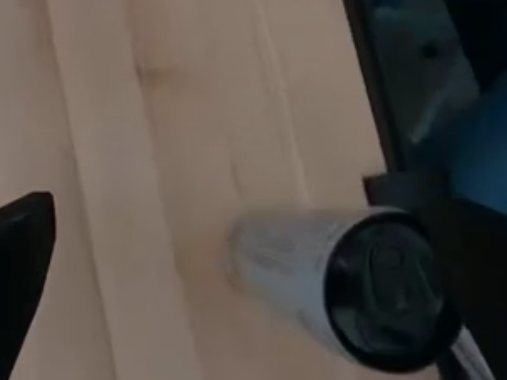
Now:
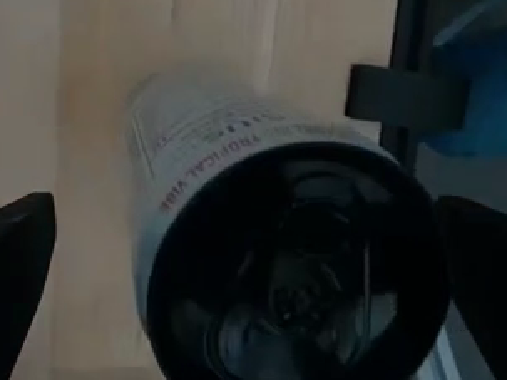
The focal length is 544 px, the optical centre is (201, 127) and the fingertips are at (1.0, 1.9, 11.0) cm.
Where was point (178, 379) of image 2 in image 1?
[359, 358]
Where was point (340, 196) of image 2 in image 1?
[394, 239]
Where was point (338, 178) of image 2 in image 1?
[389, 231]
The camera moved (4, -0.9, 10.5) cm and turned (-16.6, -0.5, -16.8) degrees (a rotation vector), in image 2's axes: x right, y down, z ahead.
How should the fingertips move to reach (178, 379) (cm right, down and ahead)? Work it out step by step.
Match in image 1: (359, 358)
Lens distortion: small
Without the rotation = (359, 358) rotated by (16.6, 0.5, 16.8) degrees = (305, 223)
Parallax in y = 223 − 379 = -156 px
Pixels from centre = 223 − 127 = 96 px
Depth = (focal length × move down − pixels from centre × move ahead) ÷ parallax = (544 × (-0.9) − 96 × 10.5) ÷ (-156) = (-489.6 − 1008) ÷ (-156) = -1497.6 ÷ (-156) = 9.6 cm
Right of the camera = (x − centre x) × depth ÷ focal length = (178 − 201) × 9.6 ÷ 544 = -0.4 cm
Down from the camera = (y − centre y) × depth ÷ focal length = (379 − 127) × 9.6 ÷ 544 = 4.4 cm
From the fingertips = (right, down, depth) − fingertips = (-0.4, 4.4, 9.6) − (1.0, 1.9, 11.0) = (-1.4, 2.5, -1.4) cm
Between the fingers? no
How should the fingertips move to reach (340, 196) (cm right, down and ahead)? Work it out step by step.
Match in image 1: (394, 239)
Lens distortion: small
Without the rotation = (394, 239) rotated by (16.6, 0.5, 16.8) degrees = (376, 132)
Parallax in y = 132 − 196 = -64 px
Pixels from centre = 132 − 127 = 5 px
Depth = (focal length × move down − pixels from centre × move ahead) ÷ parallax = (544 × (-0.9) − 5 × 10.5) ÷ (-64) = (-489.6 − 52.5) ÷ (-64) = -542.1 ÷ (-64) = 8.5 cm
Right of the camera = (x − centre x) × depth ÷ focal length = (340 − 201) × 8.5 ÷ 544 = 2.2 cm
Down from the camera = (y − centre y) × depth ÷ focal length = (196 − 127) × 8.5 ÷ 544 = 1.1 cm
From the fingertips = (right, down, depth) − fingertips = (2.2, 1.1, 8.5) − (1.0, 1.9, 11.0) = (1.2, -0.8, -2.5) cm
Between the fingers? maybe
